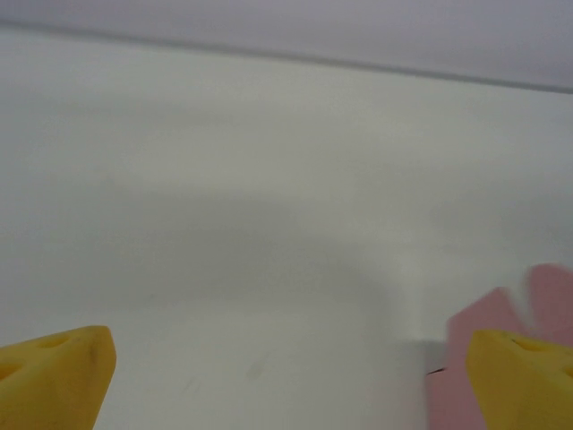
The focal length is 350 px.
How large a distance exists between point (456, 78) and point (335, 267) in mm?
367

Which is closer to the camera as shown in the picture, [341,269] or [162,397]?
[162,397]

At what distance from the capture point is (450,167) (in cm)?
41.1

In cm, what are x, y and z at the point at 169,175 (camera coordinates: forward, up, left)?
(34.8, 4.0, 11.3)

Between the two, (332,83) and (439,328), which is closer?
(439,328)

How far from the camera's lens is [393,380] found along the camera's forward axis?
0.278 meters

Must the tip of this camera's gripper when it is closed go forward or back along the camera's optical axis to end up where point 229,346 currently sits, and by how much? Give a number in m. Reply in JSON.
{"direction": "forward", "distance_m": 0.181}

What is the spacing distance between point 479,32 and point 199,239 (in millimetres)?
456

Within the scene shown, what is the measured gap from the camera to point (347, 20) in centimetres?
44.3

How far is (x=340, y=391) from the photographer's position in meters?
0.268

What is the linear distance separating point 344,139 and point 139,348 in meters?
0.298

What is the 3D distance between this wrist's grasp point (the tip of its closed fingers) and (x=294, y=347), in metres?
0.201

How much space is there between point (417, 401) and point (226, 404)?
5.81 inches

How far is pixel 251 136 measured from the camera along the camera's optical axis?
390 millimetres

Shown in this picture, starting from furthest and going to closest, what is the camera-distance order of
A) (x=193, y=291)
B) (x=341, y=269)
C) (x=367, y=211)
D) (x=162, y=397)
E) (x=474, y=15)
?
(x=474, y=15) → (x=367, y=211) → (x=341, y=269) → (x=193, y=291) → (x=162, y=397)

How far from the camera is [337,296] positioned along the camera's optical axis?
30.8 cm

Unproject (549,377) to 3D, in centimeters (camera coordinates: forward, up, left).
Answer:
(6.5, -3.0, -4.9)

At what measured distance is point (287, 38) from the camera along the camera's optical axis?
46.1 centimetres

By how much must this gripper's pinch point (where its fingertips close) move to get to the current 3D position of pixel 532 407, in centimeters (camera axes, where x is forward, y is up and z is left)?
(-2.4, -0.4, -4.7)

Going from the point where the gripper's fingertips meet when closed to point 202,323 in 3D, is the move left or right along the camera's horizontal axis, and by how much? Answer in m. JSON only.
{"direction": "left", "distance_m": 0.066}

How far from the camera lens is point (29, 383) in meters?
0.066

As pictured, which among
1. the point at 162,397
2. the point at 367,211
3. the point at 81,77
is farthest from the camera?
the point at 81,77

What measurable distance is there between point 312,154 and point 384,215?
10.2cm

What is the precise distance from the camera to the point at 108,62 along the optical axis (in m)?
0.420

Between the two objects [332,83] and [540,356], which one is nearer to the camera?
[540,356]

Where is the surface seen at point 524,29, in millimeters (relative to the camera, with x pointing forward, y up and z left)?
(465, 248, -322)

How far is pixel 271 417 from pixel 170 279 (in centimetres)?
13.3
